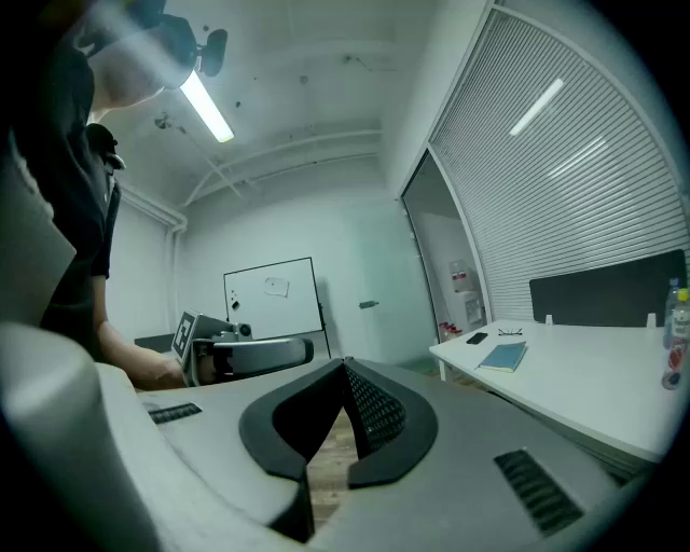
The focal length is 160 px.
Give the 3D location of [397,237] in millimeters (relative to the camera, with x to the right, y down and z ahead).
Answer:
(666, -464, 2000)

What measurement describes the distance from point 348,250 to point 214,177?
2561 millimetres

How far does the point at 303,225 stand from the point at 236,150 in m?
1.59

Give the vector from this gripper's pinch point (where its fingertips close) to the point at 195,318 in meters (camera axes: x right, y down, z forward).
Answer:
(-0.156, -0.004, 0.031)

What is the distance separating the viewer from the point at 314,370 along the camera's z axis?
85 millimetres

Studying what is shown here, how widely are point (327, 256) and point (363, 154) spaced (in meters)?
1.83

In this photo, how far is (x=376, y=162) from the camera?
2.46 metres

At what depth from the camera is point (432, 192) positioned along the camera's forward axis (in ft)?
7.96

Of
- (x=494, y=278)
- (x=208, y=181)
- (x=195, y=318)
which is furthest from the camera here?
(x=208, y=181)

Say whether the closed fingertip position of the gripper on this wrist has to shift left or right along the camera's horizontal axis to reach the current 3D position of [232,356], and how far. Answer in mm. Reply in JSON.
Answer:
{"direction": "left", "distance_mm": 99}

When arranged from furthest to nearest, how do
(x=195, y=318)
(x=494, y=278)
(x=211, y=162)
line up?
(x=211, y=162) → (x=494, y=278) → (x=195, y=318)

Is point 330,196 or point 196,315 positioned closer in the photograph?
point 196,315

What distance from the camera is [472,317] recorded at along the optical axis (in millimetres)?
1843

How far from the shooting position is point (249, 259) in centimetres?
217.3

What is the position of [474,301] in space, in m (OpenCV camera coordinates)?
(1.783, 0.376, 1.881)

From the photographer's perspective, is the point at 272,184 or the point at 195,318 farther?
the point at 272,184

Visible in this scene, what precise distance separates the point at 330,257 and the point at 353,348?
1.26 meters

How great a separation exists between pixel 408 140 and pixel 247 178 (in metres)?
2.33

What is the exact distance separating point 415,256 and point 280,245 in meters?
1.83

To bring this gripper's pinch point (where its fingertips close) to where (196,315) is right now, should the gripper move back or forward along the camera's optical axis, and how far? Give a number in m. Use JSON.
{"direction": "forward", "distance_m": 0.034}

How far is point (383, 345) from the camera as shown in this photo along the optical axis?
1.81m

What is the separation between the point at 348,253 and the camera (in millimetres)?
1977

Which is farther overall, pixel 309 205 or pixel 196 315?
pixel 309 205

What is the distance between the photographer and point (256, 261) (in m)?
2.17

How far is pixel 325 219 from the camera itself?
227.6cm

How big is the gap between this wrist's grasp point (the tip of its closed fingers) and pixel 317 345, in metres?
2.02

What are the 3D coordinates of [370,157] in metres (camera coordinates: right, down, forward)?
(0.439, -2.027, 2.477)
